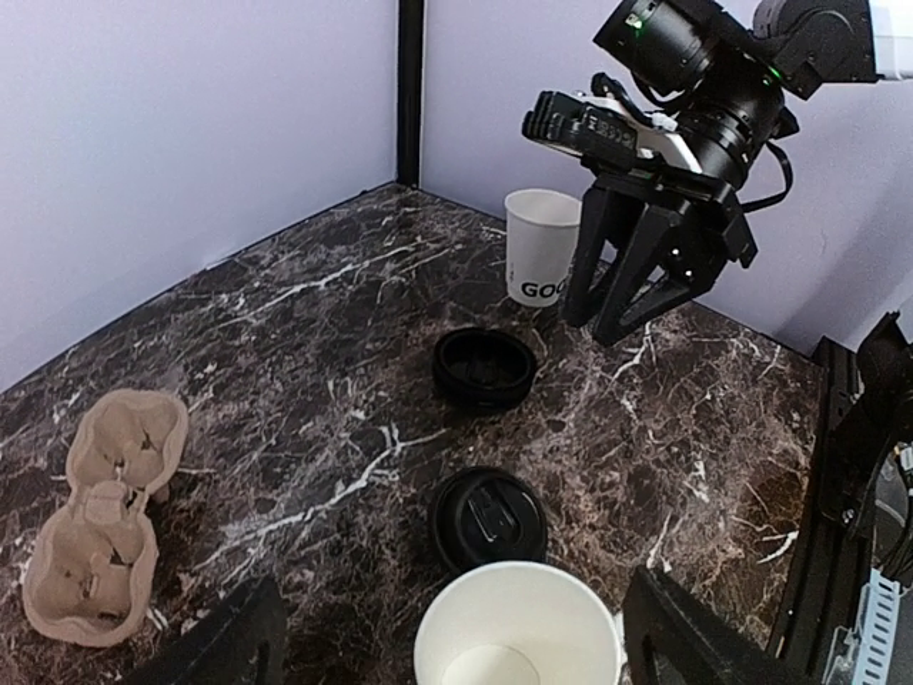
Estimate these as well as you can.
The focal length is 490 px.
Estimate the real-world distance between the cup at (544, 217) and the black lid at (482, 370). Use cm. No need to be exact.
18cm.
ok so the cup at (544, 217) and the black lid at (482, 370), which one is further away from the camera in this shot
The cup.
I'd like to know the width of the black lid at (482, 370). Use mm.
86mm.
